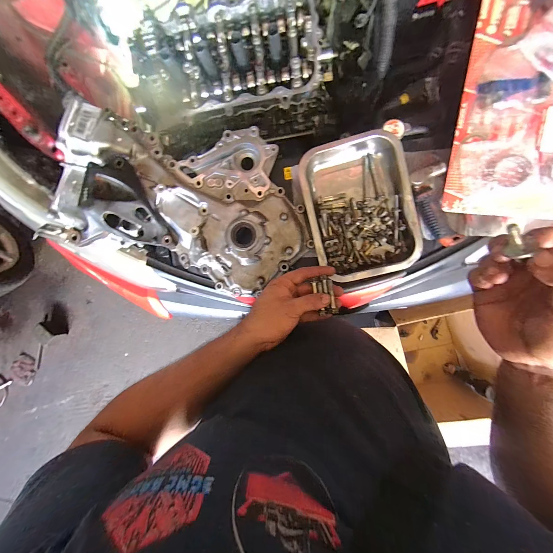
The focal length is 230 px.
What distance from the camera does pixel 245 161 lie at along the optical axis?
496 mm

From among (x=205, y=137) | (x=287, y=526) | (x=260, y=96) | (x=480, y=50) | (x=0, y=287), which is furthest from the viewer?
(x=0, y=287)

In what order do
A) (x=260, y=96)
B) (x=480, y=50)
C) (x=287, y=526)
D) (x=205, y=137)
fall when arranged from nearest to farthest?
(x=287, y=526)
(x=480, y=50)
(x=260, y=96)
(x=205, y=137)

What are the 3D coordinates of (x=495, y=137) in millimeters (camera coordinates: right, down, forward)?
(383, -242, 409)

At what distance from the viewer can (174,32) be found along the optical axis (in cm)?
56.8

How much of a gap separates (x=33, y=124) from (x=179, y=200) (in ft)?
1.261

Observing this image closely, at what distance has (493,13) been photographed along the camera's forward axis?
1.291 feet

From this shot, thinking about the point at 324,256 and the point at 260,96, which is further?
the point at 260,96

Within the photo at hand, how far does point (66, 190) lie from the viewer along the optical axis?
0.461 metres

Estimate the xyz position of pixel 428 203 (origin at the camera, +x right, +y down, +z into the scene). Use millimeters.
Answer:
(280, -135, 433)

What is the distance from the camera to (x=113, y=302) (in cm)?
158.9

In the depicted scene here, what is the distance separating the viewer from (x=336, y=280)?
455mm

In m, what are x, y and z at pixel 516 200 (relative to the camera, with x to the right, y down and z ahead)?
(0.413, -0.130, 0.404)

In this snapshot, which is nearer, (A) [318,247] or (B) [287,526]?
(B) [287,526]

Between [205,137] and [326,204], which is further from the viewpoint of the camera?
[205,137]

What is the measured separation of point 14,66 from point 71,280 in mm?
1514

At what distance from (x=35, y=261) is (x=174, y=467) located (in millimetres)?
2220

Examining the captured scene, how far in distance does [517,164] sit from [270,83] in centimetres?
50.9

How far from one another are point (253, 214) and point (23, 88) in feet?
2.435

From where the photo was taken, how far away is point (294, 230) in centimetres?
45.5

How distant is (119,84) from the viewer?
72.0cm

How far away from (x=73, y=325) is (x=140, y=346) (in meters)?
0.524

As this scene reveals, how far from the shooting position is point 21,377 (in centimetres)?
179.3
